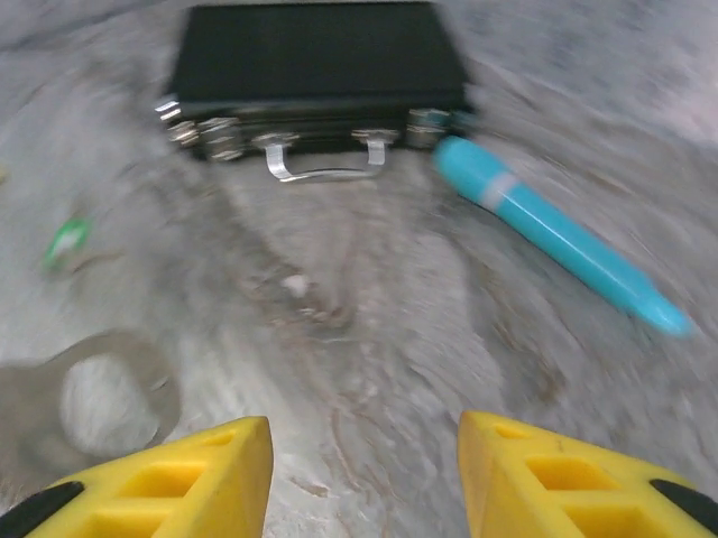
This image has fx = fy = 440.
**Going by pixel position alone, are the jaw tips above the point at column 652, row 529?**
Yes.

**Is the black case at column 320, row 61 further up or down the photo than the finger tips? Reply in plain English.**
The black case at column 320, row 61 is further up in the photo.

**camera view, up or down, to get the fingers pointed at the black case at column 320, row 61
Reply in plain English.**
Judging by the wrist camera, the tool tip reaches alignment with the black case by moving up.

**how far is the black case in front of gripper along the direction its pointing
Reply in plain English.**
Measured along the approach axis, the fingertips are short of the black case by 40.6 cm.

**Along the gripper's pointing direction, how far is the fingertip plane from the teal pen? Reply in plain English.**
To be level with the teal pen, the gripper must still advance 25.8 cm.

